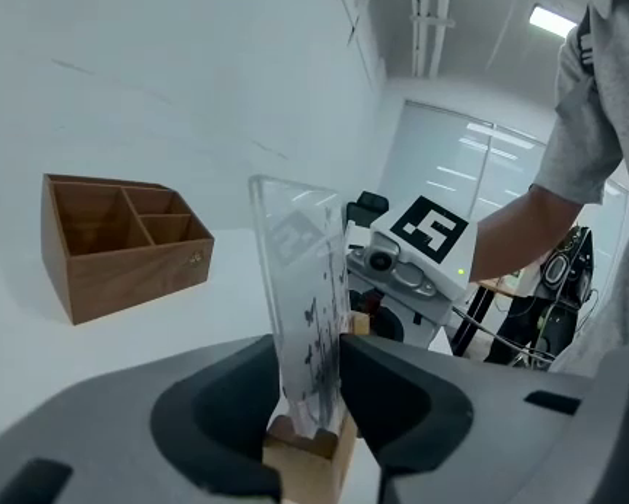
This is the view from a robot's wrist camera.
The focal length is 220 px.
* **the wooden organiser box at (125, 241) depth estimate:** 22 cm.
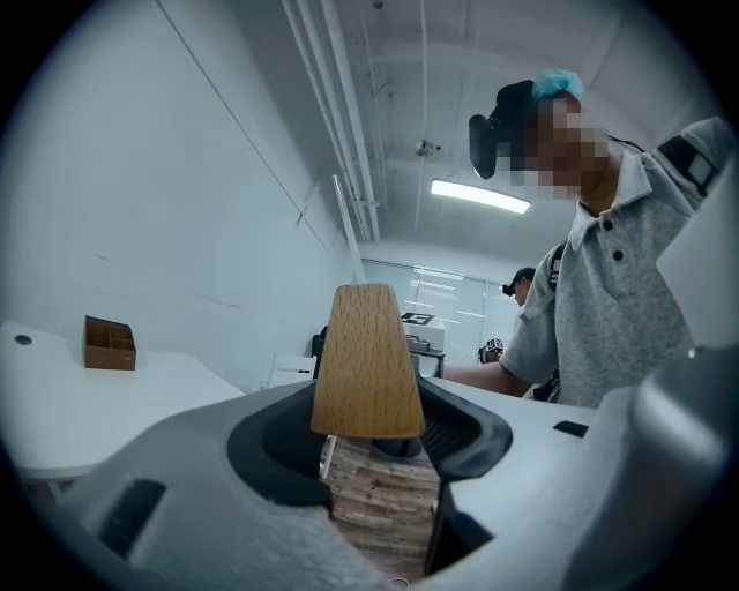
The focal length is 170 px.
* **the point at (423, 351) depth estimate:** 19 cm.
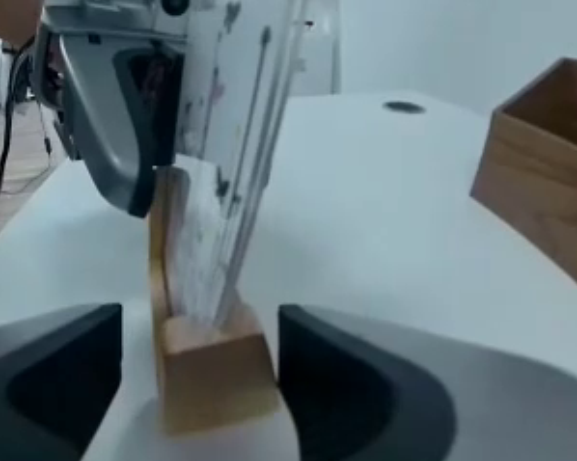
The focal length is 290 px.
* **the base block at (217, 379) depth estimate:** 8 cm.
